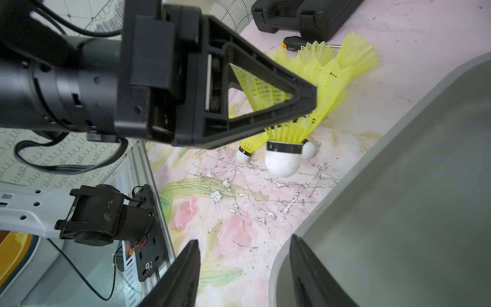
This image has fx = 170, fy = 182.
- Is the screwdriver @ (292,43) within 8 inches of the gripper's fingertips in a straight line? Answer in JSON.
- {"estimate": false}
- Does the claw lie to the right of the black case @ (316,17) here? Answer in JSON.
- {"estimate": false}
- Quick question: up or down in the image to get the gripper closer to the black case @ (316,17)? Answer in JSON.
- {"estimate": "up"}
